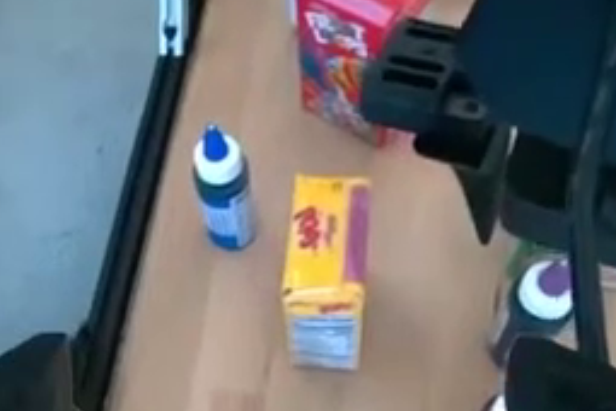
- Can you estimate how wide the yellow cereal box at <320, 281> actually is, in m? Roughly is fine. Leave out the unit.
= 0.04
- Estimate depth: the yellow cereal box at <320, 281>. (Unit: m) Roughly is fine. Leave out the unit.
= 0.39
